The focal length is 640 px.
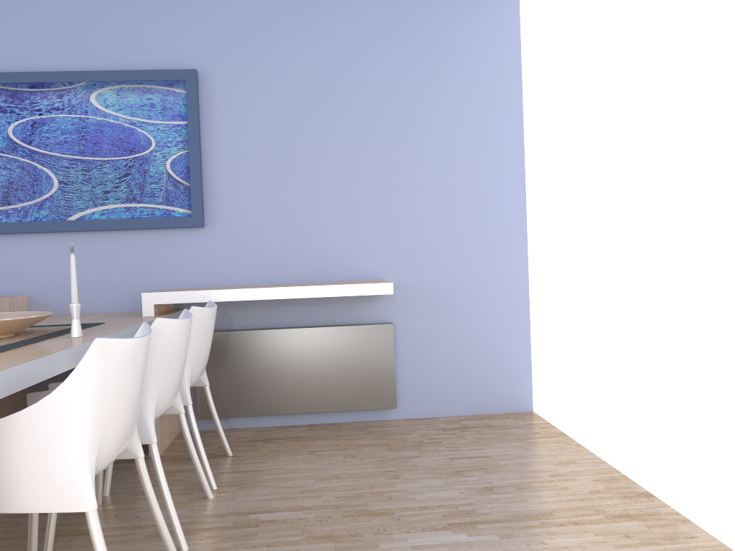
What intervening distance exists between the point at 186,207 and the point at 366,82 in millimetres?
1284

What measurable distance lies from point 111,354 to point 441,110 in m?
2.73

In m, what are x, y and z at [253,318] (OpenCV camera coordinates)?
(-0.67, 0.25, 3.76)

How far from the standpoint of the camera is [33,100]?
11.7 feet

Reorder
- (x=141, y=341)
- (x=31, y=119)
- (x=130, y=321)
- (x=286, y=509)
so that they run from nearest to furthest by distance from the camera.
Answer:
(x=141, y=341) → (x=286, y=509) → (x=130, y=321) → (x=31, y=119)

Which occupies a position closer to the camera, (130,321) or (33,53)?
(130,321)

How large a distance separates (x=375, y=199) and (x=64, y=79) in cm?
188

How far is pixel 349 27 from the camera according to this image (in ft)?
12.4

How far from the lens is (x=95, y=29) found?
366cm

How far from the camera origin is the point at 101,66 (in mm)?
3670

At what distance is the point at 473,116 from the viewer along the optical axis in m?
3.84

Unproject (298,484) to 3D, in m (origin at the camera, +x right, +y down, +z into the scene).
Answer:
(-0.30, 0.91, 2.76)

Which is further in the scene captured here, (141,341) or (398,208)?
(398,208)

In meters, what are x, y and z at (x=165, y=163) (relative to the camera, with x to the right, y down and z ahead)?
(-1.15, -0.64, 3.64)

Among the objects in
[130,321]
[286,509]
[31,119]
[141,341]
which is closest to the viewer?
[141,341]

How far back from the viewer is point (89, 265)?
12.1ft

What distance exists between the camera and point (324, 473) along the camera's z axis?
2889mm

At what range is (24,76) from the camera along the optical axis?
3.57 m

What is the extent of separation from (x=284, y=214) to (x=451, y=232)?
101 centimetres

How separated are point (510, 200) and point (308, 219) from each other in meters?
1.23

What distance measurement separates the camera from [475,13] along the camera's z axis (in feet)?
12.5

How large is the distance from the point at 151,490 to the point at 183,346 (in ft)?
1.76

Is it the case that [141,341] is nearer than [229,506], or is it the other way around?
[141,341]
